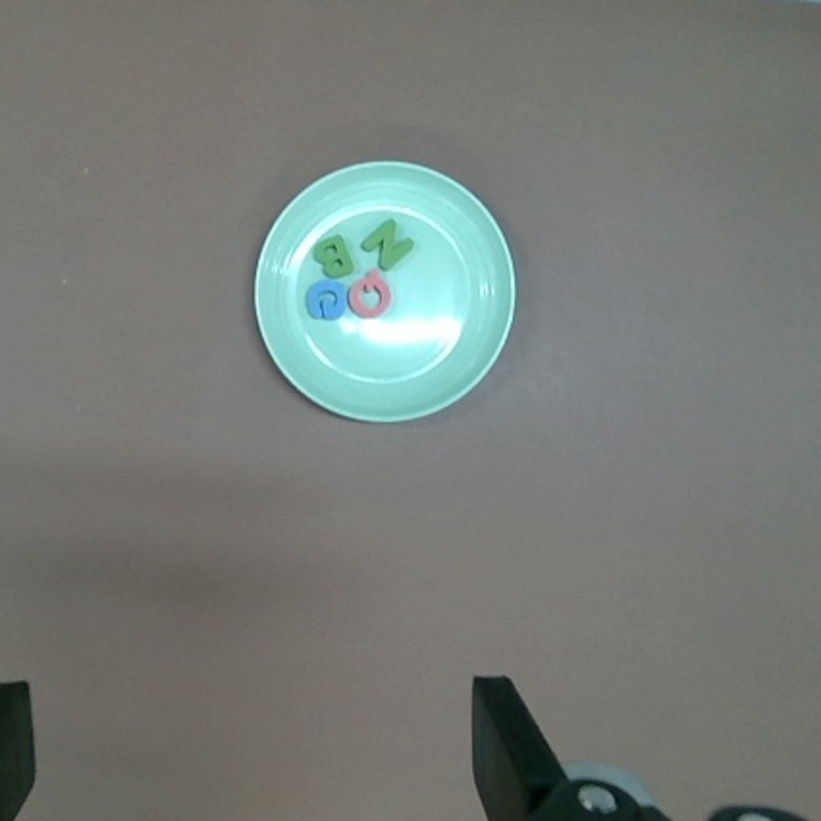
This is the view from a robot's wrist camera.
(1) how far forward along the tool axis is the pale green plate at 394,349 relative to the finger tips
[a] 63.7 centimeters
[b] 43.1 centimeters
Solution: b
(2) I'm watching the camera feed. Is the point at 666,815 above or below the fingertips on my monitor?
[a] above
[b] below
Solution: b
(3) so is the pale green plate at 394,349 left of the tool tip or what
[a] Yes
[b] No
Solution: b
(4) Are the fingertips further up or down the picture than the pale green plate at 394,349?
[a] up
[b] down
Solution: b
